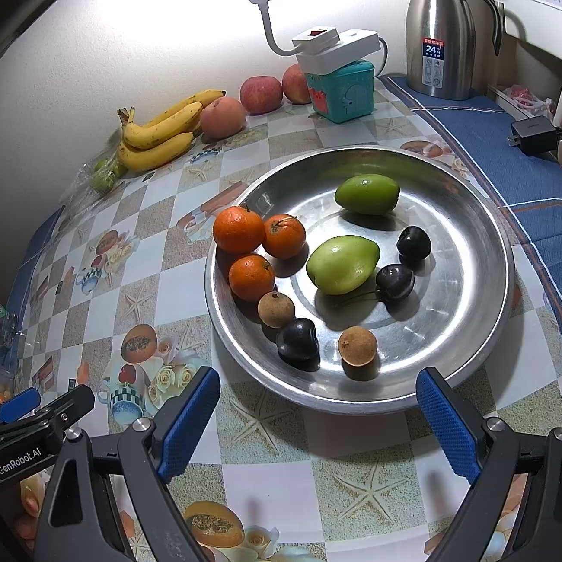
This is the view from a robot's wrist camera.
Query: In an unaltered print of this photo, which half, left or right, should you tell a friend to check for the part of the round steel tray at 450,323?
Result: right
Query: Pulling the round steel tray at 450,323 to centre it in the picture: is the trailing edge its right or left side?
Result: right
